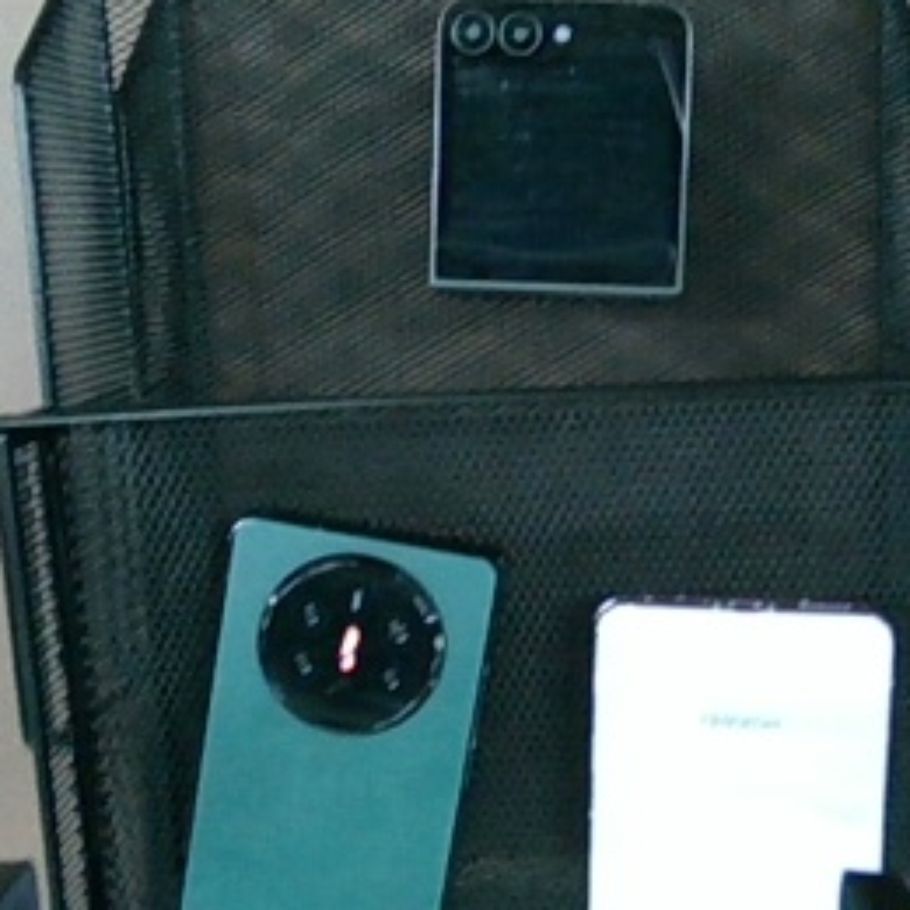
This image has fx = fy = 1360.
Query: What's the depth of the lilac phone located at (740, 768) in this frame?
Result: ~34.1 centimetres.
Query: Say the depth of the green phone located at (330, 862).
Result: ~35.6 centimetres.
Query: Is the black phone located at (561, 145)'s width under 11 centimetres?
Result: Yes.
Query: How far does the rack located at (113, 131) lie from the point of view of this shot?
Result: ~40.0 centimetres.
